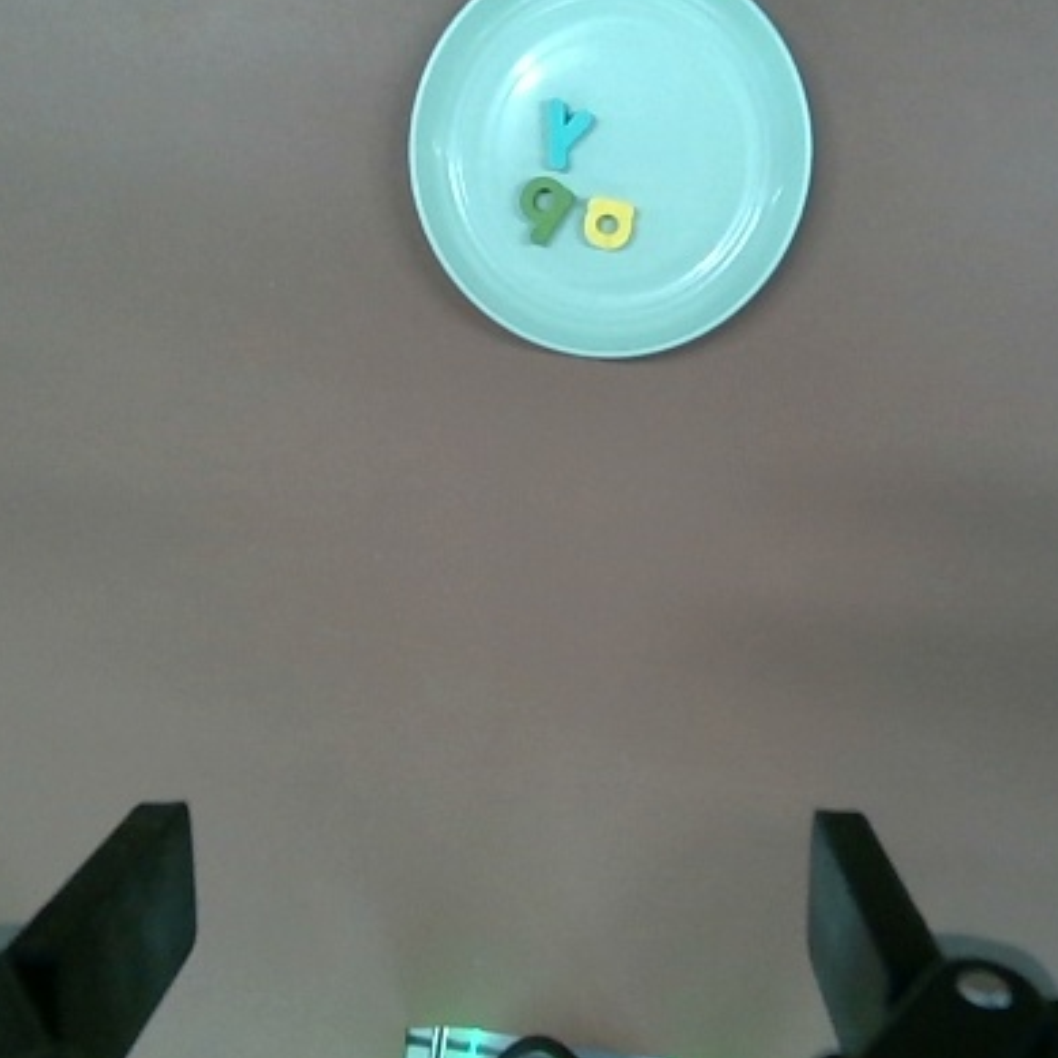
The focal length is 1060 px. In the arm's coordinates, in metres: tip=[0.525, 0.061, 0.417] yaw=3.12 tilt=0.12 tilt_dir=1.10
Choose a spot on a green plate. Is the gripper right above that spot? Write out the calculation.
Green plate: pixel (711, 93)
Where the gripper would land: (593, 386)
Gap right in the picture ~ 0.062 m
Gap up in the picture ~ 0.149 m
Picture right, in the arm's axes = (cos(yaw), sin(yaw)) = (cos(3.12), sin(3.12)) = (-1.000, 0.022)
Picture up, in the arm's axes = (-sin(yaw), cos(yaw)) = (-0.022, -1.000)
Move = gap right * picture right + gap up * picture up = 0.062 * (-1.000, 0.022) + 0.149 * (-0.022, -1.000) = (-0.065, -0.148) m
Target = tip + move = (0.525, 0.061) + (-0.065, -0.148) = (0.460, -0.087) m
Length of the move = sqrt((-0.065)**2 + (-0.148)**2) = 0.162 m
Lined up (within 0.02 m)? 0.162 >= 0.02, so no
